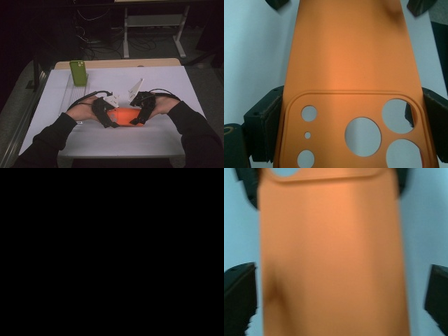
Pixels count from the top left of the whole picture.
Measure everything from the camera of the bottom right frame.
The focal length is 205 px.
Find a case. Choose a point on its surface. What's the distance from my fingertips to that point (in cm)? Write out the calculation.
Where the fingertips would meet: at (336, 269), depth ~ 11.2 cm
Case: at (330, 261), depth ~ 9.9 cm
Ahead = object depth - fingertip depth = 9.9 - 11.2 = -1.3 cm
Right of the fingertips ~ -0.4 cm
Down from the fingertips ~ -0.4 cm
Total distance = sqrt(ahead**2 + right**2 + down**2) = sqrt((-1.3)**2 + (-0.4)**2 + (-0.4)**2) = 1.4 cm
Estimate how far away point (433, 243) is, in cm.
19.9
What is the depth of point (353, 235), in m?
0.116
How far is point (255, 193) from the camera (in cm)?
11.6
